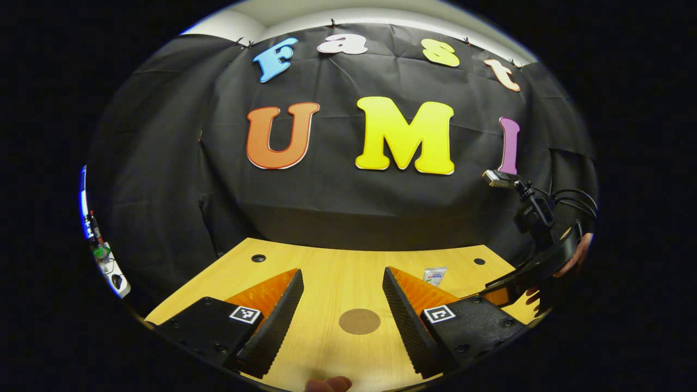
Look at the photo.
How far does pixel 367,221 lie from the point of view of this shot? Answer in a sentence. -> The depth is 54.8 cm.
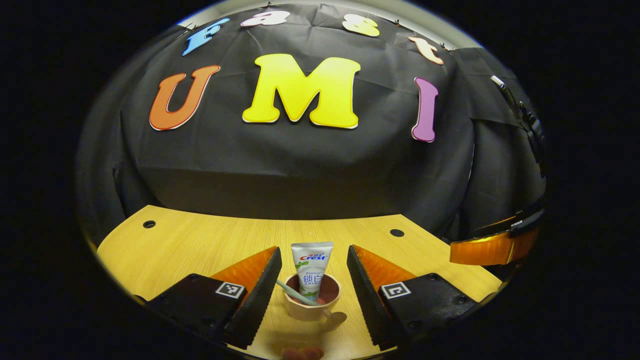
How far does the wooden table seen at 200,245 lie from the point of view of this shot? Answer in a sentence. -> The depth is 25.1 cm.
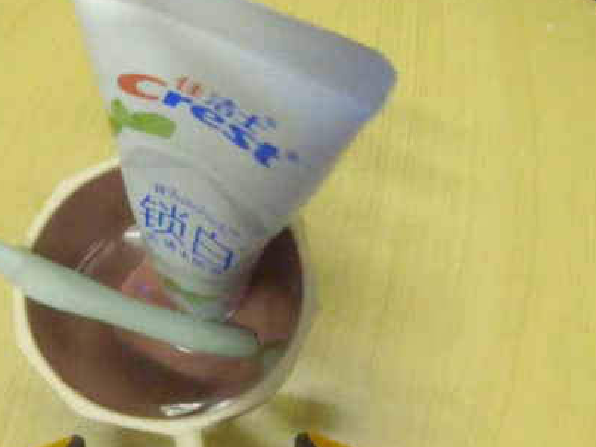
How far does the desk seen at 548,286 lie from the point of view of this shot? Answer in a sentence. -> The depth is 24.1 cm.
